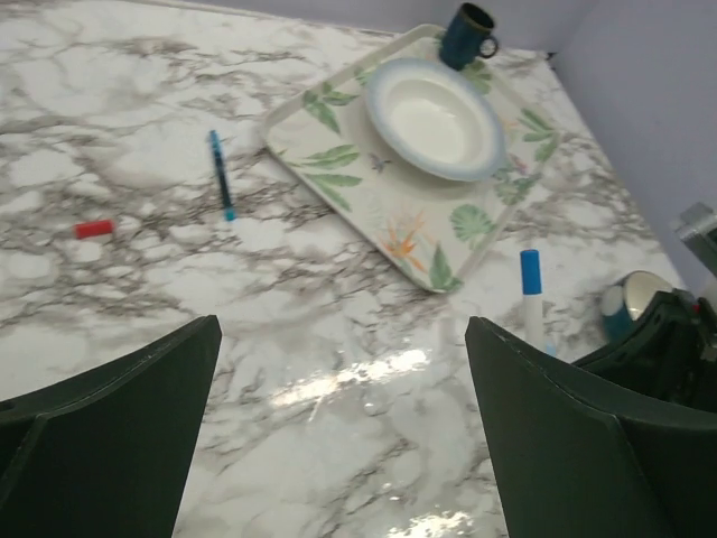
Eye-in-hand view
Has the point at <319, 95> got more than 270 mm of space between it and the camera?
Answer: yes
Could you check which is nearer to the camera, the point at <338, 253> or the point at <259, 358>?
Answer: point at <259, 358>
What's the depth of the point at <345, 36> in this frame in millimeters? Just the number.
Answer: 663
